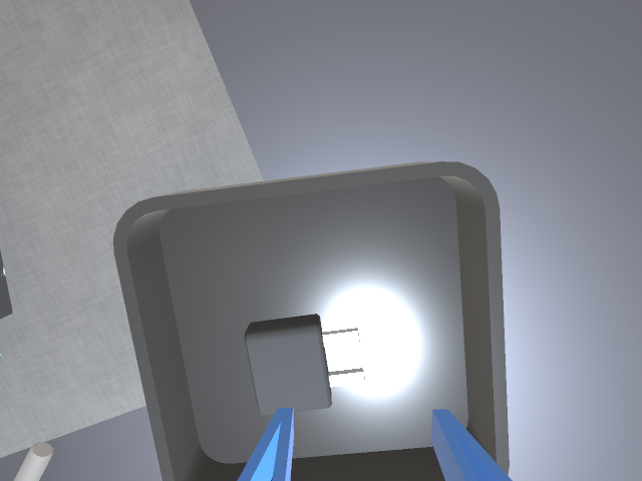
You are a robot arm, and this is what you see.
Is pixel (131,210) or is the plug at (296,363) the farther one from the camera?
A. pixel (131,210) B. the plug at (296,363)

B

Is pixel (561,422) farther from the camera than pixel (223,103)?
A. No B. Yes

B

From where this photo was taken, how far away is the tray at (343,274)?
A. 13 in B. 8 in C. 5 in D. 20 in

B

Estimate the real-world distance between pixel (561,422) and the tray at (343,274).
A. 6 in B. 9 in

A

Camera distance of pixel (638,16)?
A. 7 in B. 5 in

A

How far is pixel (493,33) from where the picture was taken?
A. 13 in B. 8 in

B

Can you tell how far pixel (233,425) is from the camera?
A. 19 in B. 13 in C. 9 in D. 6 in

C

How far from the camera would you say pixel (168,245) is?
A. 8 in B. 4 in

A

